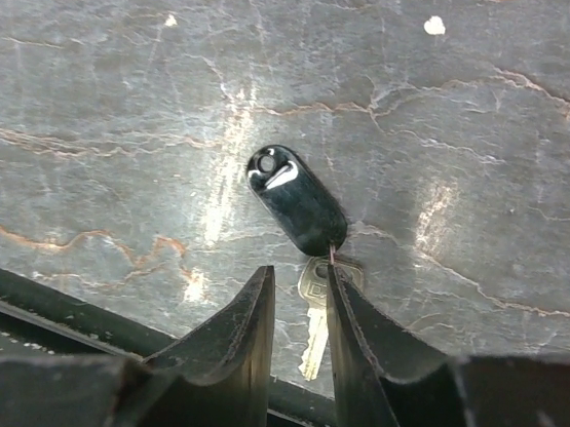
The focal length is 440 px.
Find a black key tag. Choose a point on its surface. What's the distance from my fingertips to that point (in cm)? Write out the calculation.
Where the fingertips would meet: pixel (300, 278), depth ≈ 14.9 cm
Black key tag: pixel (291, 193), depth ≈ 17.0 cm
Ahead = object depth − fingertip depth = 17.0 − 14.9 = 2.1 cm
Right of the fingertips ≈ -0.4 cm
Down from the fingertips ≈ -3.0 cm
Straight-line distance = √(ahead² + right² + down²) = √(2.1² + (-0.4)² + (-3.0)²) = 3.7 cm
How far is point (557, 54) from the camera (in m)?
0.151
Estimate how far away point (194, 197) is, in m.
0.179
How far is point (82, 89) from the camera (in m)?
0.179
